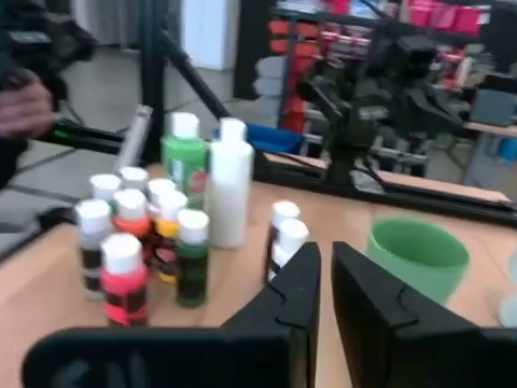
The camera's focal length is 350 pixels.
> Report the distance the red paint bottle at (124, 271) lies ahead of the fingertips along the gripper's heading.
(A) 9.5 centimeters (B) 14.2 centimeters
(B) 14.2 centimeters
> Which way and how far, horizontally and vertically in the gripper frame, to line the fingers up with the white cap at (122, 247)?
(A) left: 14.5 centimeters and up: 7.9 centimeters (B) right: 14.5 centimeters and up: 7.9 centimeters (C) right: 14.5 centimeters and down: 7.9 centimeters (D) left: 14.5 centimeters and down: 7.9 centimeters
(D) left: 14.5 centimeters and down: 7.9 centimeters
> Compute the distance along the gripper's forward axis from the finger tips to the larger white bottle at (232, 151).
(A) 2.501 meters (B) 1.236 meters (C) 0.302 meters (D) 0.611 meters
(C) 0.302 meters
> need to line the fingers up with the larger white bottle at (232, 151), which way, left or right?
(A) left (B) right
(A) left
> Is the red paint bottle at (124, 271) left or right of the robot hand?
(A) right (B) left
(B) left
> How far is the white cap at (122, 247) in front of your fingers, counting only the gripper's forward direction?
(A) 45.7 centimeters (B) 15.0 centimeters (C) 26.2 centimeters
(B) 15.0 centimeters
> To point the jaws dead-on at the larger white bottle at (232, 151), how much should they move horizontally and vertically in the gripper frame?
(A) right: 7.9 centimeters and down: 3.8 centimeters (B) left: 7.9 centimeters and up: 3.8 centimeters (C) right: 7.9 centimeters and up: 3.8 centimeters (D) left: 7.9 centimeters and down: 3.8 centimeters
(D) left: 7.9 centimeters and down: 3.8 centimeters
